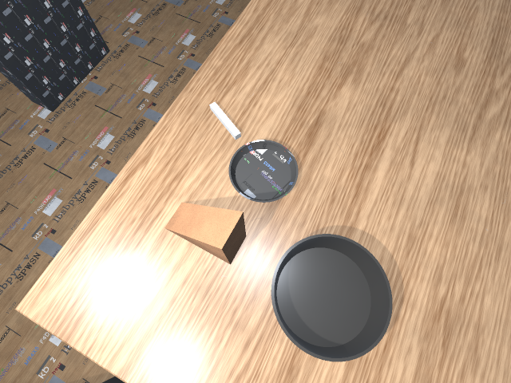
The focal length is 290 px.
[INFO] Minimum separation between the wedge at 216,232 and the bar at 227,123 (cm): 12.2cm
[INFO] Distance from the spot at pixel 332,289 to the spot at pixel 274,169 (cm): 17.8cm
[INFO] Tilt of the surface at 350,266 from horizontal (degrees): 0 degrees
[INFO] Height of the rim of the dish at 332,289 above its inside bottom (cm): 3.9cm
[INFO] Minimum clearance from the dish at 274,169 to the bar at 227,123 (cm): 2.2cm
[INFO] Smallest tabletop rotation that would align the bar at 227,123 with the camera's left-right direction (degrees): 54 degrees
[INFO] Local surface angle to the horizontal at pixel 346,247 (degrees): 81 degrees
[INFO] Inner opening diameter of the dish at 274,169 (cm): 9.2cm
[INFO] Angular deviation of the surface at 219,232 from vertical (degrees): 43 degrees
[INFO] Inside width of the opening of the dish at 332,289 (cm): 12.6cm
